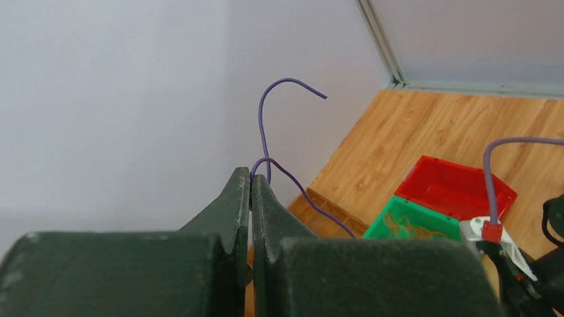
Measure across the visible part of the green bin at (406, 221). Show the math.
Actual span ≈ 14.5 cm
Edges: (378, 217), (456, 219)
Apparent span = sqrt((456 - 378)^2 + (219 - 217)^2) = 78 px
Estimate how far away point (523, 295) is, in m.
0.369
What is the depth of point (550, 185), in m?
0.638
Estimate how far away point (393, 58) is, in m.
1.086
